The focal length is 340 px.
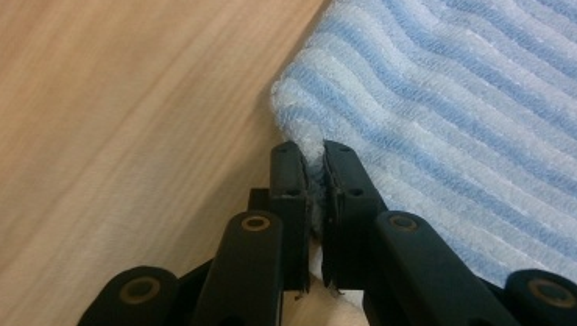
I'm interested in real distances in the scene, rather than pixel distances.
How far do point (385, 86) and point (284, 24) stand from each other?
4.4 centimetres

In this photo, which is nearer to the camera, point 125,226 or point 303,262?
point 303,262

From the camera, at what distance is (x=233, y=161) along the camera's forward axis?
0.118m

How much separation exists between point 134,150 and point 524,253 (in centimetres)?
12.8

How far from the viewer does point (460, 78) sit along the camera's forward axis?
0.368ft

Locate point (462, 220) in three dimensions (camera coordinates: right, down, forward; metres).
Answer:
(0.052, 0.017, 0.103)

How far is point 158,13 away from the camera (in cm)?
12.2

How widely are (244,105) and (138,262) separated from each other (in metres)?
0.065

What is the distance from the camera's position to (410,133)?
10.7cm

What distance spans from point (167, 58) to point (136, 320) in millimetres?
96

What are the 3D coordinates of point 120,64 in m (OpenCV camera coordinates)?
(-0.061, -0.036, 0.120)

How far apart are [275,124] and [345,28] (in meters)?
0.038

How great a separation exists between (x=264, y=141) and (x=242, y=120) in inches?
0.46

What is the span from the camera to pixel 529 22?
13.1cm

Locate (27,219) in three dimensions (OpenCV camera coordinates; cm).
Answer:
(-8.9, 1.9, 11.2)

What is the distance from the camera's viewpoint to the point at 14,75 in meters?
0.117

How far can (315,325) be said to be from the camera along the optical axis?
0.113 metres

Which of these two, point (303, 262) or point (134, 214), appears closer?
point (303, 262)

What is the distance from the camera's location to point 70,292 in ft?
0.360

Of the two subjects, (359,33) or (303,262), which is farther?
(359,33)

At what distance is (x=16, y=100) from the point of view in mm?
116
